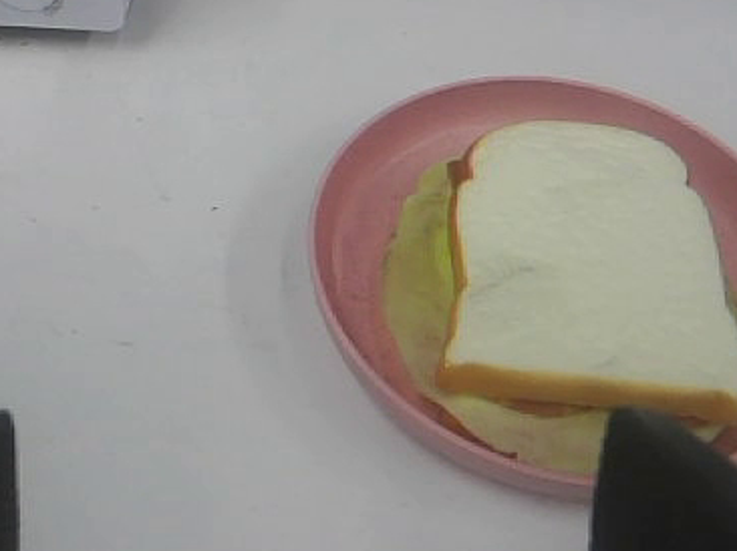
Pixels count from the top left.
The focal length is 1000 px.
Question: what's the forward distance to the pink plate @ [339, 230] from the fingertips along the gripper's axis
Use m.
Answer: 0.307 metres ahead.

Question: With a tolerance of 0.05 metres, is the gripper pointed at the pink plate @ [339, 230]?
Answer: No.

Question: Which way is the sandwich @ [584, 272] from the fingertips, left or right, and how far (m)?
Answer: From here, 0.109 metres right.

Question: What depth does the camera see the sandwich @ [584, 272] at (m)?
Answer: I'd say 0.380 metres.

